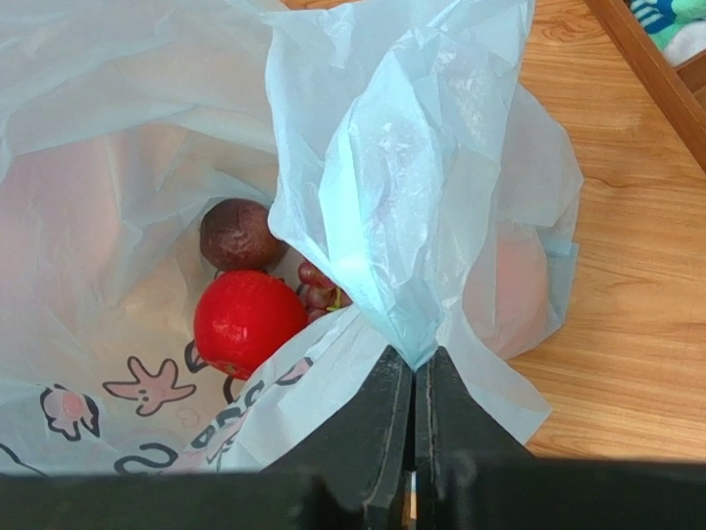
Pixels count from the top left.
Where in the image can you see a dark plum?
(239, 234)
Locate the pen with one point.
not found
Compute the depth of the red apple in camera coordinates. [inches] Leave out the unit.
16.6
